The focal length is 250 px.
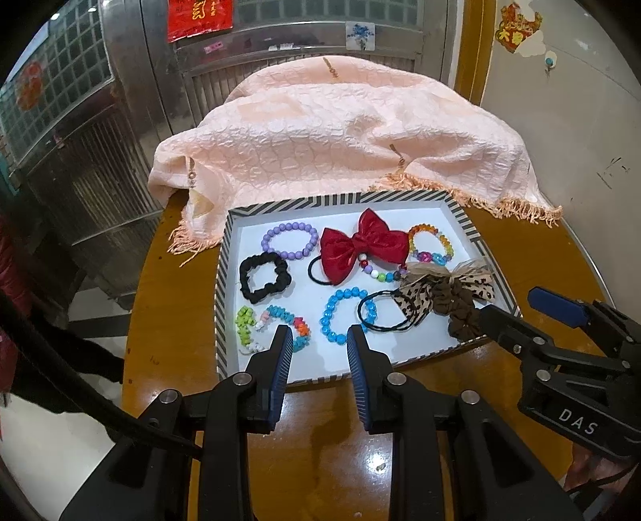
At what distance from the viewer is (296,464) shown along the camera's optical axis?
0.172m

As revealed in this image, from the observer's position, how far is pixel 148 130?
481 millimetres

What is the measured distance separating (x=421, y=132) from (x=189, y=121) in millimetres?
570

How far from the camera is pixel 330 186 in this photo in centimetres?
38.4

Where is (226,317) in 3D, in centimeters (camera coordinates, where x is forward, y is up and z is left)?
(24.2, -5.1, 9.9)

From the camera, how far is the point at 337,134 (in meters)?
0.326

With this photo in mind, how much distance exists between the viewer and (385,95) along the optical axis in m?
0.383

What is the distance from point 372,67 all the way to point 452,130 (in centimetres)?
25.4

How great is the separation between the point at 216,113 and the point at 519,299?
0.596 m

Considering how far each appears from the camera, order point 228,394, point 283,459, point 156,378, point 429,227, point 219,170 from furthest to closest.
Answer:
1. point 219,170
2. point 429,227
3. point 156,378
4. point 283,459
5. point 228,394

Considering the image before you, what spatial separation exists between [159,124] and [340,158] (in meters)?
0.534

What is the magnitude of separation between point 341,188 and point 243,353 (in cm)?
28.7

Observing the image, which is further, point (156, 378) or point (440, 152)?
point (440, 152)

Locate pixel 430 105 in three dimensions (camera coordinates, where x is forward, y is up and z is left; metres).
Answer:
(0.349, 0.301, -0.201)

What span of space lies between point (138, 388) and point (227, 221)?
240 millimetres

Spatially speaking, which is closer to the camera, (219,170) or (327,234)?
(327,234)

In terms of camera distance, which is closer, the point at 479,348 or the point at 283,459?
the point at 283,459

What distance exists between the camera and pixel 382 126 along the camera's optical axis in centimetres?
36.8

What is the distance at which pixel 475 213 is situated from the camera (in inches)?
14.15

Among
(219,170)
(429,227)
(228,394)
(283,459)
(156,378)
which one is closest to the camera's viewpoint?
(228,394)

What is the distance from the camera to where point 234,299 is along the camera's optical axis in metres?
0.268

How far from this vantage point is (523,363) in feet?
0.273

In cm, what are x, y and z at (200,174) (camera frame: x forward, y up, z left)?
(30.3, 13.4, 17.1)
